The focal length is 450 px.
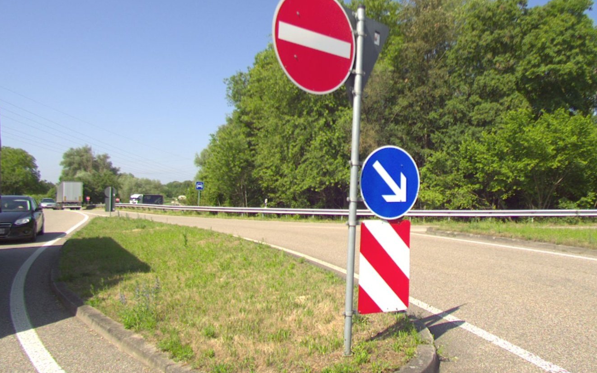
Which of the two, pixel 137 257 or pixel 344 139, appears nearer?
pixel 137 257

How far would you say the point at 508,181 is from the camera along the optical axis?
2776cm

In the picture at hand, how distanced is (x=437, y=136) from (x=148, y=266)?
2872 cm

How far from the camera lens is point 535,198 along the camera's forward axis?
97.1 ft

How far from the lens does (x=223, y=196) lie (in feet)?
132

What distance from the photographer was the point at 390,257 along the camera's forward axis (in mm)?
9741

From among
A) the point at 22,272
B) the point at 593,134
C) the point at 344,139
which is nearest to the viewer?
the point at 22,272

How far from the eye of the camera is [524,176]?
25908 mm

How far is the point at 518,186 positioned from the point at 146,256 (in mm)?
26215

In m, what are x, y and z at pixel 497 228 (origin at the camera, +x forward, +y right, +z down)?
(14.10, 6.44, 1.34)

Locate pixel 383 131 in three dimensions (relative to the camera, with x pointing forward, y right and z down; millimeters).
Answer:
(33276, 6373, -3991)

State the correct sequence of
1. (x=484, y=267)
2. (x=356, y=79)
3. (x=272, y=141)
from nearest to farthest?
(x=356, y=79), (x=484, y=267), (x=272, y=141)

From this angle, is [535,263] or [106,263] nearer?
[535,263]

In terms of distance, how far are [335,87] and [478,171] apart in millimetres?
28325

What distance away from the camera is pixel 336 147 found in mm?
33880

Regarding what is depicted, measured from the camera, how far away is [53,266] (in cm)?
954

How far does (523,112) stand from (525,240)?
1720 cm

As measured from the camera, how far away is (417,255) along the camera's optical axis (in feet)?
33.1

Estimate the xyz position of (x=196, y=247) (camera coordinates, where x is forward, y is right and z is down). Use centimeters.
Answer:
(1161, -253, 150)

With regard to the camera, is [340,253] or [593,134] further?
[593,134]

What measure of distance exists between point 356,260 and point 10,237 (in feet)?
35.5

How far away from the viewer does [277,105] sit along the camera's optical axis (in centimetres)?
4085

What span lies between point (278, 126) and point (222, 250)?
24.3 metres
